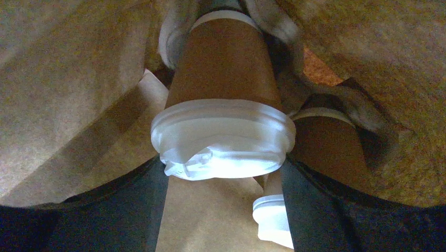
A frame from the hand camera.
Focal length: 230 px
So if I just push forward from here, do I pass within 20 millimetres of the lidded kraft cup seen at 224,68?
nope
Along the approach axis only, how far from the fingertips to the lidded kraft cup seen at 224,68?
approximately 1.2 inches
